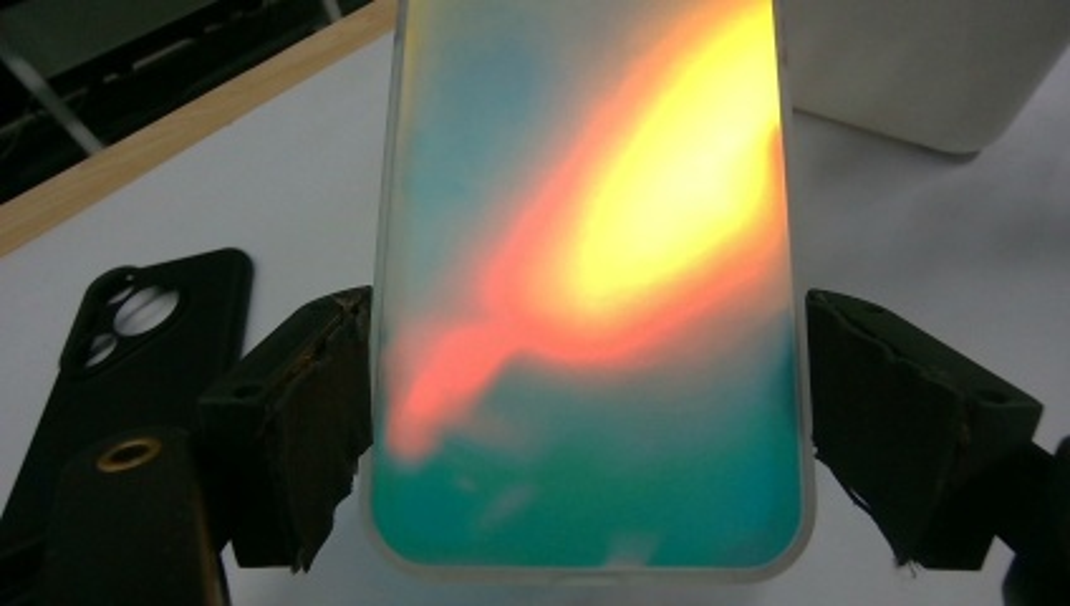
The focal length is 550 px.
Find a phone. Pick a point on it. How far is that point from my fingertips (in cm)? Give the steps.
Where the fingertips would meet: pixel (581, 340), depth ≈ 11.4 cm
Phone: pixel (589, 415), depth ≈ 9.0 cm
Forward = object depth - fingertip depth = 9.0 - 11.4 = -2.4 cm
Right of the fingertips ≈ -0.1 cm
Down from the fingertips ≈ 1.1 cm
Straight-line distance = sqrt(forward^2 + right^2 + down^2) = sqrt((-2.4)^2 + (-0.1)^2 + 1.1^2) = 2.6 cm
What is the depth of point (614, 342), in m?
0.092
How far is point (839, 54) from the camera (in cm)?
25.8
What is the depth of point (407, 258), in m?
0.095
